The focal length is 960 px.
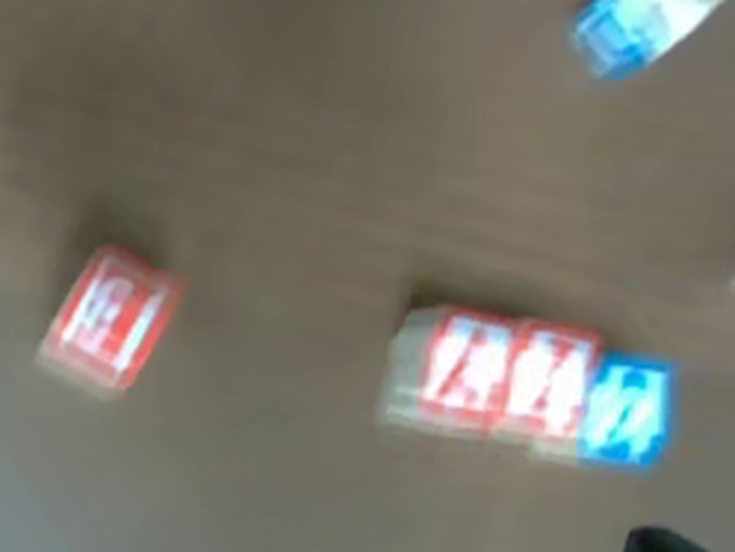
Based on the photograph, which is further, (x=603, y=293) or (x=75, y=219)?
(x=603, y=293)

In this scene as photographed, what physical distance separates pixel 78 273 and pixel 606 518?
0.716 feet

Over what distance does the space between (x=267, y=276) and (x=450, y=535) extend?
0.375 feet

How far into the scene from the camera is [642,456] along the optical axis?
1.189 feet

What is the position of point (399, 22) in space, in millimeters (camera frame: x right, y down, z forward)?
(11, -99, 380)

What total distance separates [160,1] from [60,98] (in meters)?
0.054

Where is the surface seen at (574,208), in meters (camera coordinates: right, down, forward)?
(0.078, -0.027, 0.400)

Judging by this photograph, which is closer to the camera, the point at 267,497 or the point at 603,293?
the point at 267,497

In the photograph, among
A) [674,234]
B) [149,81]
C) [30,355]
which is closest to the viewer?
[30,355]

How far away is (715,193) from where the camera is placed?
1.405 feet

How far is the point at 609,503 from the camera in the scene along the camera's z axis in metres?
0.391

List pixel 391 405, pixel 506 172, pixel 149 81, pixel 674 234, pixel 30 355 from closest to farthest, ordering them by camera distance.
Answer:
pixel 30 355 < pixel 149 81 < pixel 391 405 < pixel 506 172 < pixel 674 234

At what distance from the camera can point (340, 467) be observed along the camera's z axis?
1.142 feet

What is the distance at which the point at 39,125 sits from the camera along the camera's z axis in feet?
1.040

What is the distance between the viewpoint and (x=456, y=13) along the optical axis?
39.0 centimetres

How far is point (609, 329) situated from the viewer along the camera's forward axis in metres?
0.400

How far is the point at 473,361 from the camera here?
1.115 ft

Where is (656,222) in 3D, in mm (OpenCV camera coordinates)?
(112, -22, 415)

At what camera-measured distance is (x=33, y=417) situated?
0.306m

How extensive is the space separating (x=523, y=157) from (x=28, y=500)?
0.227m

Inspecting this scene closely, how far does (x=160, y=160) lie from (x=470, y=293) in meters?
0.127

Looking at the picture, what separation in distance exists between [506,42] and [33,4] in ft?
0.612

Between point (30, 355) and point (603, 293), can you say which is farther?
point (603, 293)
